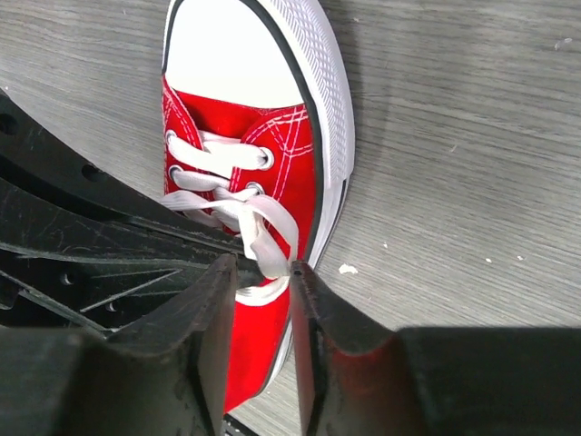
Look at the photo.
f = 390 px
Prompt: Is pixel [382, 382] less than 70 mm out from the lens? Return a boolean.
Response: true

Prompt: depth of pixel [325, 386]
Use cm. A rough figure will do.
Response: approximately 6 cm

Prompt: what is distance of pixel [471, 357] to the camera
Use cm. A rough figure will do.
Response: approximately 3 cm

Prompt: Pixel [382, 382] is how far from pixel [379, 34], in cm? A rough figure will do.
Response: approximately 15 cm

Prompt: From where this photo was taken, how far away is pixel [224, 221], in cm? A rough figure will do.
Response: approximately 18 cm

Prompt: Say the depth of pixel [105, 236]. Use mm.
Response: approximately 143 mm

